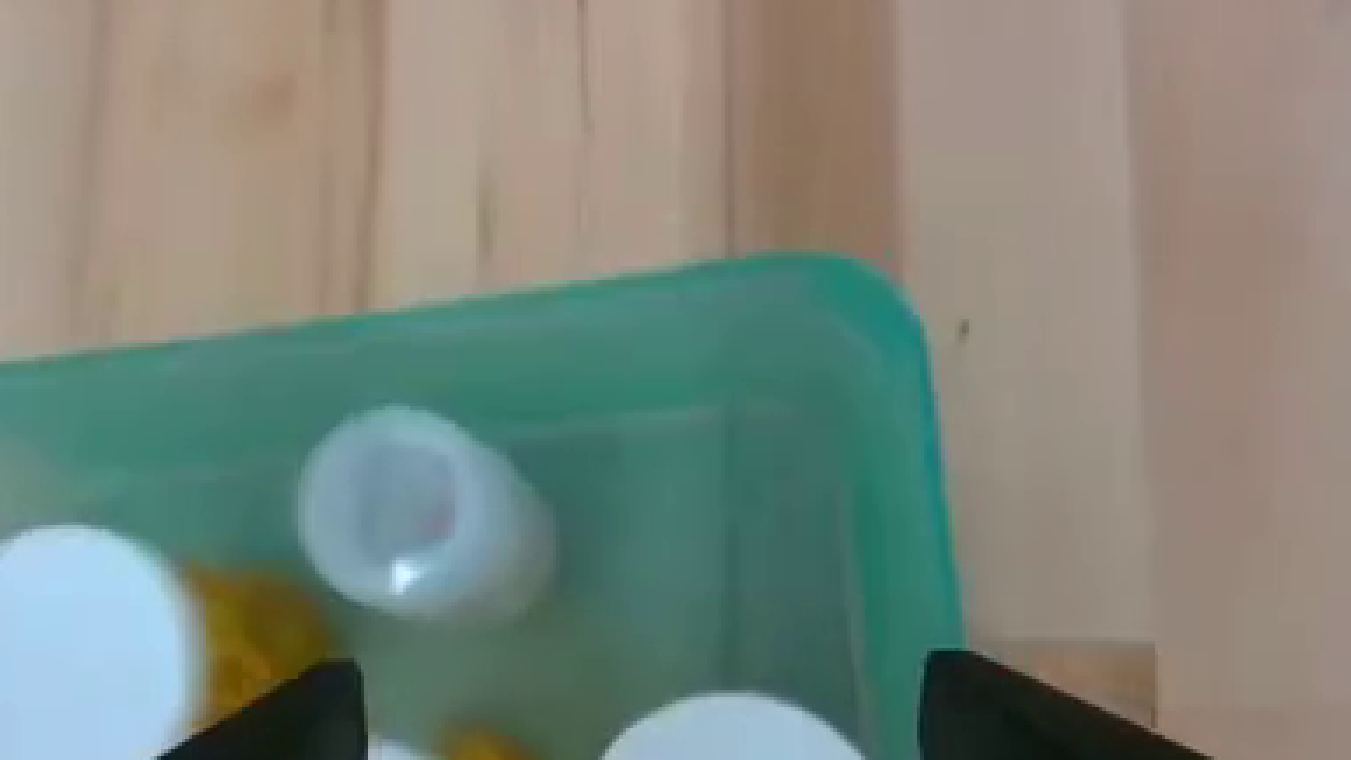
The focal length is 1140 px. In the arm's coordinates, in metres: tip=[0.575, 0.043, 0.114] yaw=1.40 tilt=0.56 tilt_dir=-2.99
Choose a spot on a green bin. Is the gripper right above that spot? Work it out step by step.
Green bin: at (873, 394)
Going straight down, the gripper lands at: (676, 711)
Gap right in the image: about 0.035 m
Gap up in the image: about 0.061 m
Image right, in the arm's axes = (cos(yaw), sin(yaw)) = (cos(1.40), sin(1.40)) = (0.170, 0.985)
Image up, in the arm's axes = (-sin(yaw), cos(yaw)) = (-0.985, 0.170)
Move = gap right * image right + gap up * image up = 0.035 * (0.170, 0.985) + 0.061 * (-0.985, 0.170) = (-0.054, 0.045) m
Target = tip + move = (0.575, 0.043) + (-0.054, 0.045) = (0.521, 0.088) m
Length of the move = sqrt((-0.054)^2 + 0.045^2) = 0.070 m
Lined up (within 0.02 m)? 0.070 >= 0.02, so no
